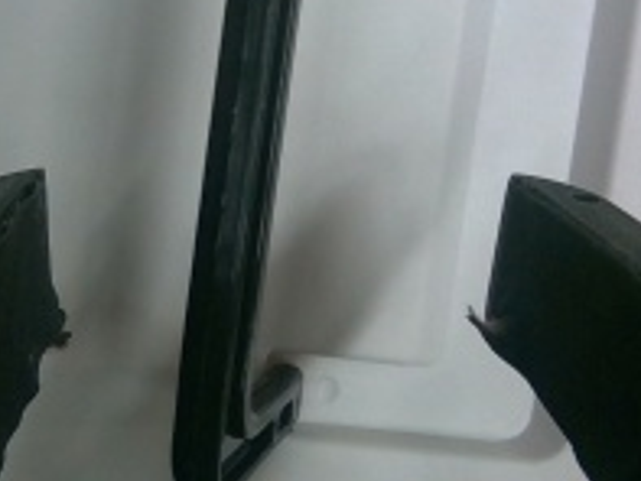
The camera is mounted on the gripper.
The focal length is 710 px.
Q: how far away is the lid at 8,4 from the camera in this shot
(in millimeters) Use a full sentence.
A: From the lens, the lid at 8,4 is about 134mm away.
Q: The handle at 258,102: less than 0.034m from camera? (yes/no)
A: no
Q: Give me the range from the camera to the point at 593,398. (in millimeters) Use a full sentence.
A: The range from the camera to the point at 593,398 is 86mm.
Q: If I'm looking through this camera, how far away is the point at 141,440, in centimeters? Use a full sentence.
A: The depth of the point at 141,440 is 14.7cm.
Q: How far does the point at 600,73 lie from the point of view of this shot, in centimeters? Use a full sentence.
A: In camera coordinates, the point at 600,73 has a depth of 15.9cm.
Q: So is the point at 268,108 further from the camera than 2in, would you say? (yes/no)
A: yes
